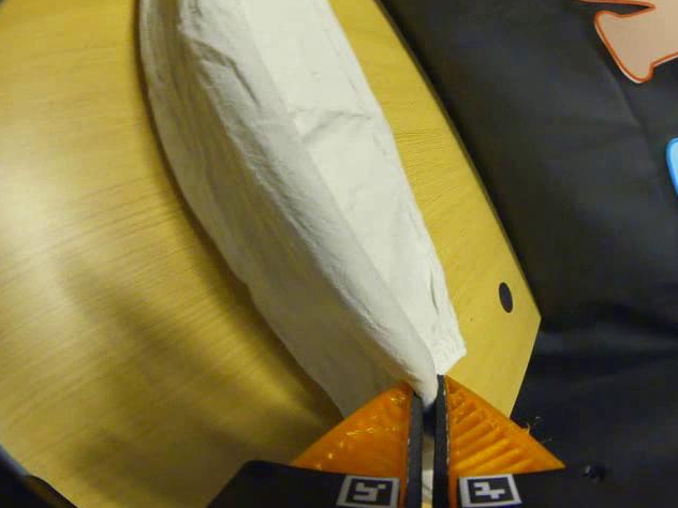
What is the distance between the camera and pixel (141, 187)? 18.5 centimeters
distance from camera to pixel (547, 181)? 53.3 centimeters
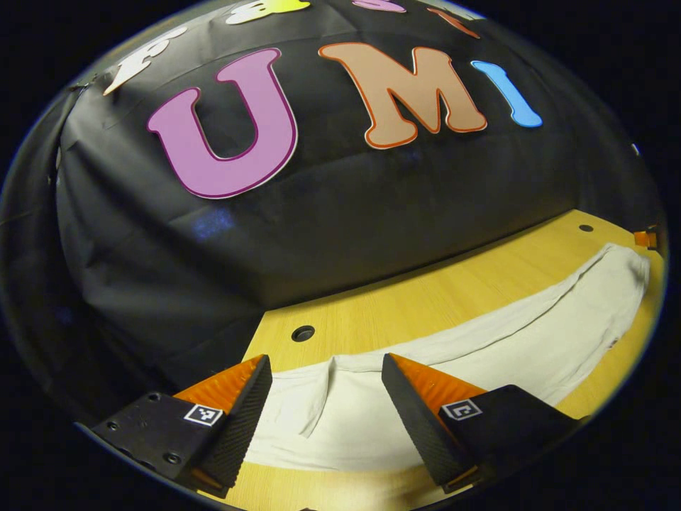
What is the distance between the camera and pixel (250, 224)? 44.7 centimeters
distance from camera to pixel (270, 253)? 48.5 centimeters
